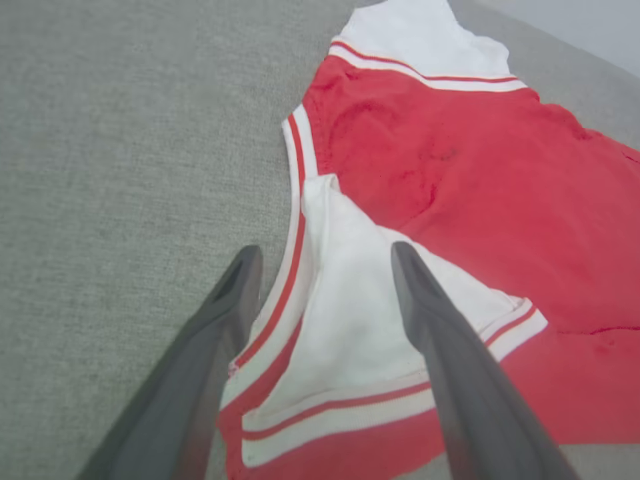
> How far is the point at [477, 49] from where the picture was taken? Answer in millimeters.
254 mm
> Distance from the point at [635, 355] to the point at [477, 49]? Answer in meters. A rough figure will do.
0.26 m
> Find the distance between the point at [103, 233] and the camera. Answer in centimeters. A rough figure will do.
15 cm
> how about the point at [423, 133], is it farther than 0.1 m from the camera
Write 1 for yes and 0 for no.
1
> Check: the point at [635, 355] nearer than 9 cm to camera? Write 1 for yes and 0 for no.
0
